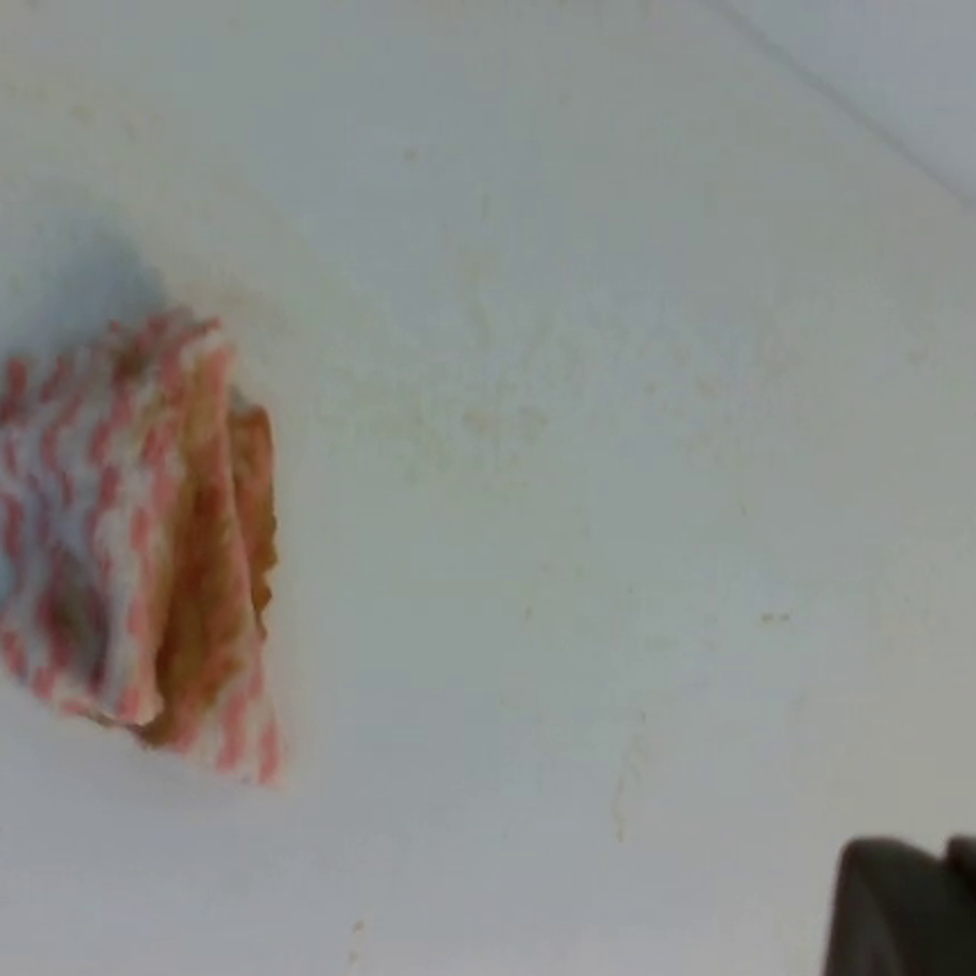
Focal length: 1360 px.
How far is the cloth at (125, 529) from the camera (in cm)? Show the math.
Physical size ≈ 10.7 cm
Endpoints: (119, 326), (131, 729)
Size in the image = √((131 - 119)² + (729 - 326)²) = 403 px
Distance = focal length × physical size / size in the image = 1360 × 10.7 / 403 = 36.1 cm
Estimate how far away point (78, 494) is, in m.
0.336
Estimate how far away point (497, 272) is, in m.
0.407
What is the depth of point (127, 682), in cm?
33.1
